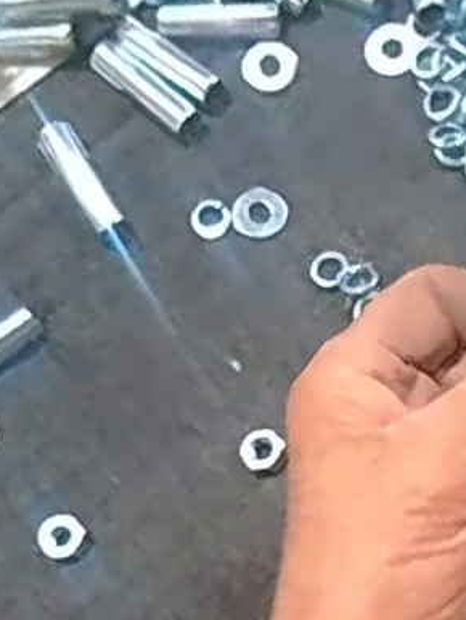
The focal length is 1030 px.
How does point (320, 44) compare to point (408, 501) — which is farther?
point (320, 44)

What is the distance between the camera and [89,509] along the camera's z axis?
333 mm

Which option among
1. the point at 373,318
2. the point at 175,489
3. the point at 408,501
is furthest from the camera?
the point at 175,489

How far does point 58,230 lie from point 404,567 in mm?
202

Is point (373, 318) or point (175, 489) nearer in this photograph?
point (373, 318)

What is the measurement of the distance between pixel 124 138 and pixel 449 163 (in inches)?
4.48

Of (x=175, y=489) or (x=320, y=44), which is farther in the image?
(x=320, y=44)

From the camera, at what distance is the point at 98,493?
0.33 m

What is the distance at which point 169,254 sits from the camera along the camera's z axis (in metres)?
0.36

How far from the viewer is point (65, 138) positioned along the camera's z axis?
37.5 centimetres

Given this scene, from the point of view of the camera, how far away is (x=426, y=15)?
36.9 centimetres

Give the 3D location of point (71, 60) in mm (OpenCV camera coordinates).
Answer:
(-56, -87, 388)

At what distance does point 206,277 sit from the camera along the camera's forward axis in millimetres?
356

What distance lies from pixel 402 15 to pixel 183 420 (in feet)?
0.54

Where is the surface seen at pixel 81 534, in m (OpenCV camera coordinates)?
(-0.048, 0.072, 0.329)

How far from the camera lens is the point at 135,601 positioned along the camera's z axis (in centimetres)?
31.6

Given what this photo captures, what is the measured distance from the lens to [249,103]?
1.242 feet

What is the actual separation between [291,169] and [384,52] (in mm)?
54

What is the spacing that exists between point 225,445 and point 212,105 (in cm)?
12.3

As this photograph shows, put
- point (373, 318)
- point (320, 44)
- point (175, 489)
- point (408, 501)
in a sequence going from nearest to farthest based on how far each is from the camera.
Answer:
point (408, 501) → point (373, 318) → point (175, 489) → point (320, 44)

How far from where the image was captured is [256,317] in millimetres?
348

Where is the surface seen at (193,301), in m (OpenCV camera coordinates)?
(-0.013, -0.002, 0.353)
